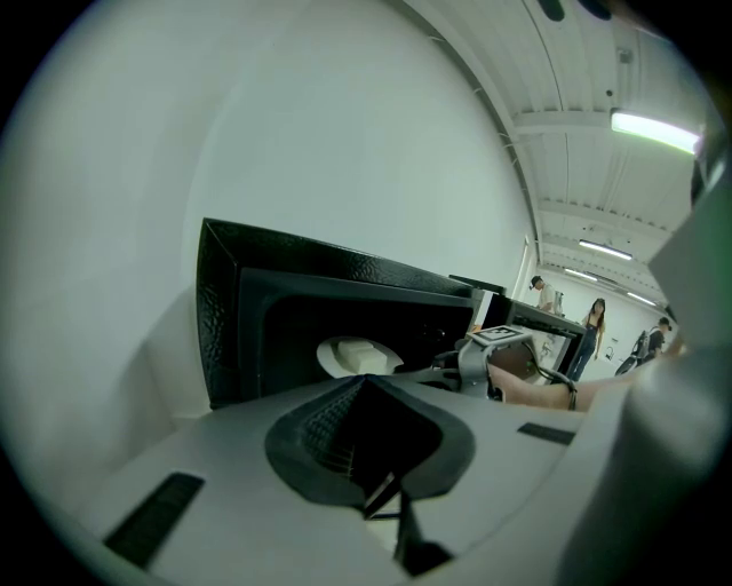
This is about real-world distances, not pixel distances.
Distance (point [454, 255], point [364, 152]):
82.2 cm.
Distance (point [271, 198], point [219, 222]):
49.4 cm.
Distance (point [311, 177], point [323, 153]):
9.7 cm.
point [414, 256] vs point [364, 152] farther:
Point [414, 256].
